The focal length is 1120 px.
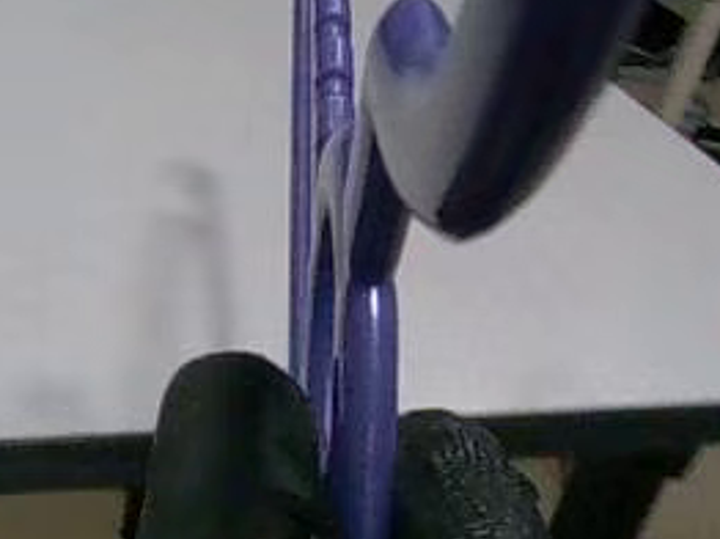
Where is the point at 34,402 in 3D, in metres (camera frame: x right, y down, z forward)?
(-0.073, 0.030, 0.242)

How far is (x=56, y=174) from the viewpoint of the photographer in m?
0.332

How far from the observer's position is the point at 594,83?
54 millimetres

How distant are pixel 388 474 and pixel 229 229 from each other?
0.824ft

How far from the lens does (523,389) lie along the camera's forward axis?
29.3 cm

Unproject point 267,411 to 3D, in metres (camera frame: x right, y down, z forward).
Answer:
(-0.007, 0.010, 0.079)

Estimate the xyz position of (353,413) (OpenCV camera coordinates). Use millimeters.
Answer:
(-1, 10, 79)

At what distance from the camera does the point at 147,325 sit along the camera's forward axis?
0.276 metres

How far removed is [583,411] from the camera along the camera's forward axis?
0.292m

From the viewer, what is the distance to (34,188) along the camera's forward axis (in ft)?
1.059

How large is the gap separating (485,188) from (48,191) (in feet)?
0.921

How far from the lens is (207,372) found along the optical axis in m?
0.084

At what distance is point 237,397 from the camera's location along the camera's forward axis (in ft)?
0.262

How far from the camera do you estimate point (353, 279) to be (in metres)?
0.081
